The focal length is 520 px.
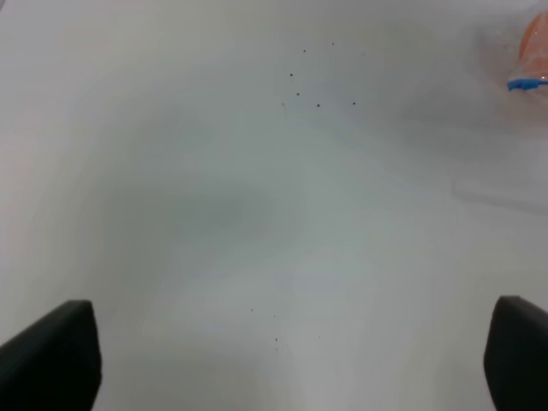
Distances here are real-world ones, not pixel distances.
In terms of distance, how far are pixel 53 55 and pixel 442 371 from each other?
44.6 centimetres

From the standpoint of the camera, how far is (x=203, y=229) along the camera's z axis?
0.422 m

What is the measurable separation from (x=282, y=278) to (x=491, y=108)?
0.262 meters

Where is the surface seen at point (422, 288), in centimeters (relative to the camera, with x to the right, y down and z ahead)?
(11.1, 6.1, 40.2)

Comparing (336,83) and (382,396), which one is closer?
(382,396)

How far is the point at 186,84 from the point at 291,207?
165mm

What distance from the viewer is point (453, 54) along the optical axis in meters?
0.529

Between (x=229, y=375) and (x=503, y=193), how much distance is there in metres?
0.271

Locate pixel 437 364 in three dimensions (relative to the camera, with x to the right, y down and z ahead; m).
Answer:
(0.112, 0.110, 0.371)

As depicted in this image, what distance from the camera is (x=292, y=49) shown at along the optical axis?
526 mm

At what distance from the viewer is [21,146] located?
1.498 ft

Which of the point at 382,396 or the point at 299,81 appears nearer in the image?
the point at 382,396

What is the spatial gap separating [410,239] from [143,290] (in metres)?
0.215

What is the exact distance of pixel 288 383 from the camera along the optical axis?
364mm

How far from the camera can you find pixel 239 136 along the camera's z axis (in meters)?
0.465

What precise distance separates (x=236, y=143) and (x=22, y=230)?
0.189 m

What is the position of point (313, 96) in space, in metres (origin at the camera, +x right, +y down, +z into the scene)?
(0.033, -0.107, 0.493)

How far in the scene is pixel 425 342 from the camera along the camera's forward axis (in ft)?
1.246

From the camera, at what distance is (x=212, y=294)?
0.397 metres

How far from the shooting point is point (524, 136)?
1.556 feet
